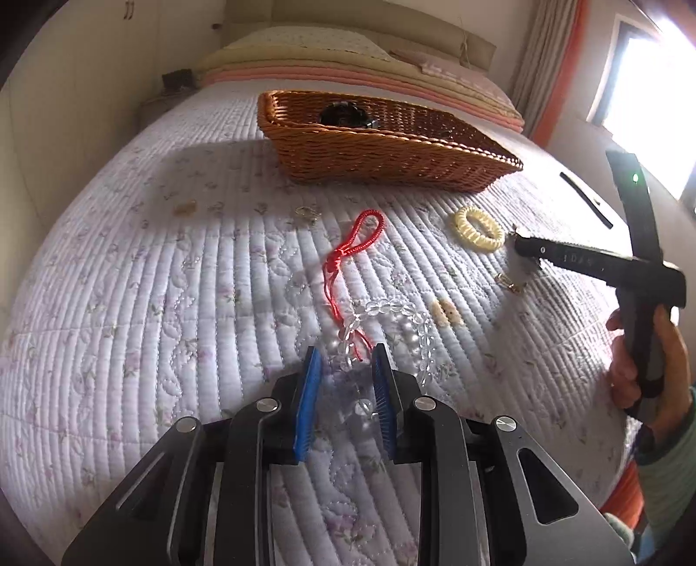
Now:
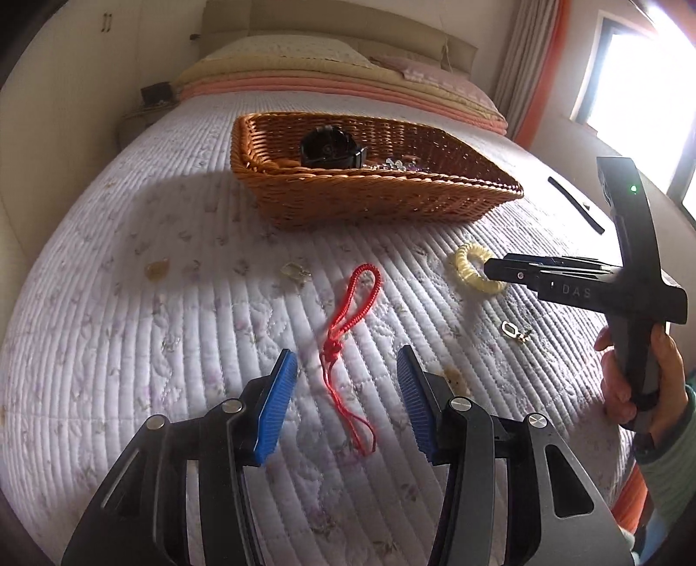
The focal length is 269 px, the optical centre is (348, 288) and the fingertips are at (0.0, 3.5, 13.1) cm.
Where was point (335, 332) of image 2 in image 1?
[338, 253]
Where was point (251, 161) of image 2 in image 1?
[275, 120]
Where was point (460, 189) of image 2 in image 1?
[460, 154]
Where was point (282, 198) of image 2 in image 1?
[299, 150]
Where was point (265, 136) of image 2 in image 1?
[286, 110]
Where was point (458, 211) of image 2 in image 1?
[461, 180]
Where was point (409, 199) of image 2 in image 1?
[413, 162]
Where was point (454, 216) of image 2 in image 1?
[457, 185]
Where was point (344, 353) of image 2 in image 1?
[346, 274]
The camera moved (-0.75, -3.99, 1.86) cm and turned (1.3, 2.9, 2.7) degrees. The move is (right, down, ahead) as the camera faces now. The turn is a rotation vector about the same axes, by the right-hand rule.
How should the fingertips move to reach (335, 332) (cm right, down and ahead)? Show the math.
Match in image 1: (338, 253)
Lens distortion: small
Without the rotation = (338, 253) rotated by (-1.3, -2.9, -2.7) degrees = (323, 260)
Shift in y = 260 - 332 = -72 px
Pixels from centre = 260 - 288 = -28 px
Depth = (focal length × move down - pixels from centre × move ahead) / shift = (269 × (-3.99) - (-28) × 1.86) / (-72) = (-1073.31 - (-52.08)) / (-72) = -1021.23 / (-72) = 14.2 cm
Right of the camera = (x - centre x) × depth / focal length = (335 - 348) × 14.2 / 269 = -0.7 cm
Down from the camera = (y - centre y) × depth / focal length = (332 - 288) × 14.2 / 269 = 2.3 cm
From the fingertips = (right, down, depth) - fingertips = (-0.7, 2.3, 14.2) - (0.0, 3.5, 13.1) = (-0.7, -1.2, 1.1) cm
Between the fingers? maybe
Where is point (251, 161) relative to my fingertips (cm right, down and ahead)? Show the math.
Match in image 1: (275, 120)
Lens distortion: too large to triangulate
Estimated depth ≈ 15.0 cm
Right of the camera ≈ -6.2 cm
Down from the camera ≈ -8.1 cm
From the fingertips = (right, down, depth) - fingertips = (-6.2, -8.1, 15.0) - (0.0, 3.5, 13.1) = (-6.2, -11.6, 1.9) cm
Between the fingers? no
